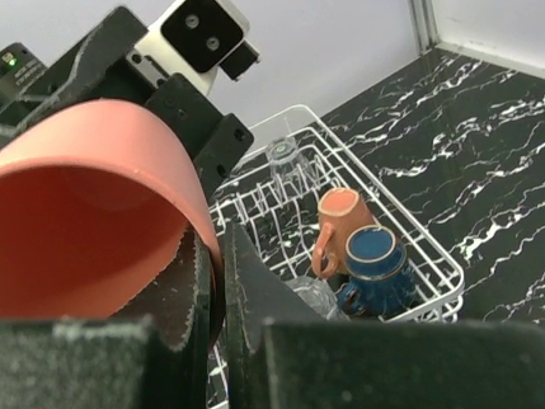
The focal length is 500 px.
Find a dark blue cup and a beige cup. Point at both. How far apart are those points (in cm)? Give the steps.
Dark blue cup: at (379, 288), depth ≈ 49.4 cm
Beige cup: at (344, 214), depth ≈ 53.5 cm
Difference across the image ≈ 7.5 cm
Depth difference = 53.5 − 49.4 = 4.1 cm
Distance = √(difference across the image² + depth difference²) = √(7.5² + 4.1²) = 8.5 cm
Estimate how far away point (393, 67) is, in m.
0.973
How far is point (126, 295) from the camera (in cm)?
17.8
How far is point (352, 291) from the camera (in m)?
0.508
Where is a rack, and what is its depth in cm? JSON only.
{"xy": [275, 206], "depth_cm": 76.1}
